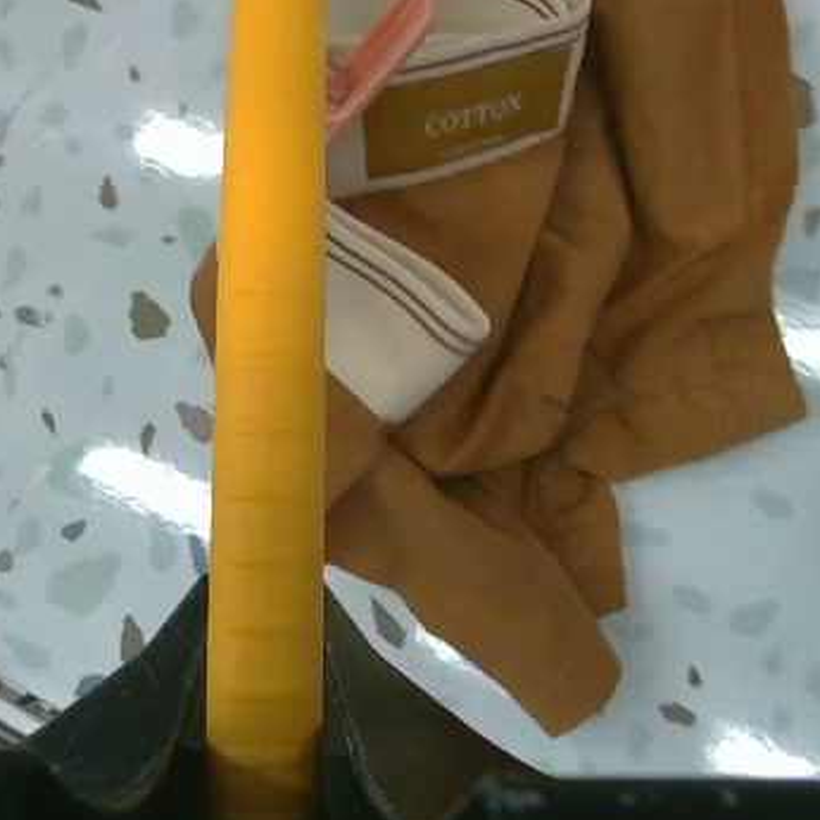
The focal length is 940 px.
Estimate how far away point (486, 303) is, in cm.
25.3
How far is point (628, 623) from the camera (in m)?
0.285
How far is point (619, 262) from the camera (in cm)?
25.9
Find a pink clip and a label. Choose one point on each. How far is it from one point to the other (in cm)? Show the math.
Pink clip: at (405, 29), depth ≈ 23.0 cm
Label: at (431, 124), depth ≈ 24.7 cm
Difference across the image ≈ 1.9 cm
Depth difference = 24.7 − 23.0 = 1.7 cm
Distance = √(difference across the image² + depth difference²) = √(1.9² + 1.7²) = 2.5 cm
